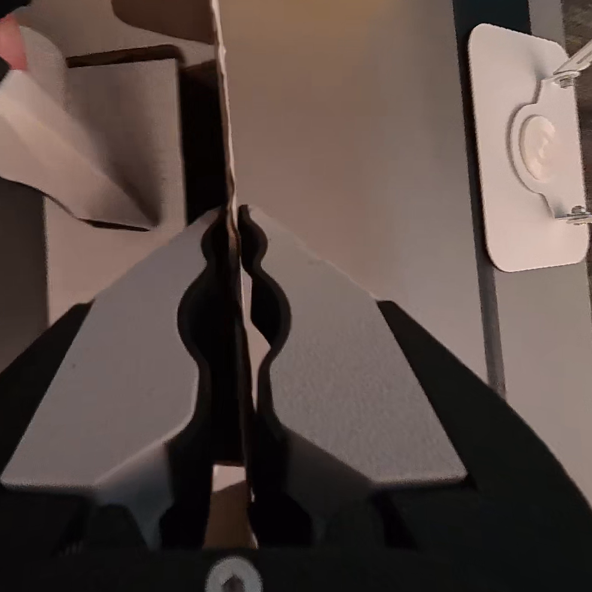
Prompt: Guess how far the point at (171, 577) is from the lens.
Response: around 5.3 cm

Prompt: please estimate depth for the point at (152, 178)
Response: around 15.6 cm

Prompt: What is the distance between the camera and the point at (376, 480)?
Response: around 6.9 cm

